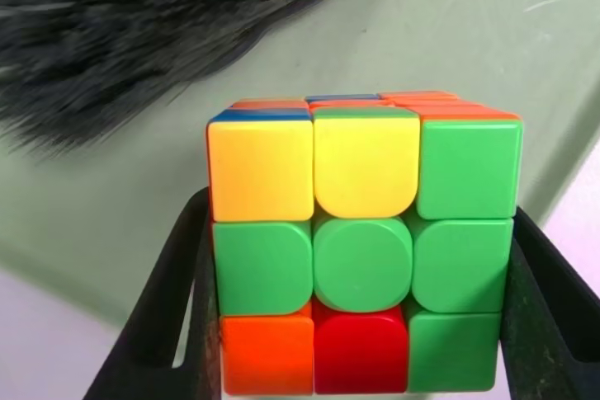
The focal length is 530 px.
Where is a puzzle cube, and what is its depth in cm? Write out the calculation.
Location: (362, 252)
Opposite edges: (213, 246), (511, 240)
Size in the image = √((511 − 213)² + (246 − 240)²) = 298 px
True size ≈ 6.0 cm
Distance from the camera = focal length × true size / size in the image = 530 × 6.0 / 298 = 10.7 cm
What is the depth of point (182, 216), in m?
0.118
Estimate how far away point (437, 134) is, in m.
0.100
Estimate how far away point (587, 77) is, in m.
0.204
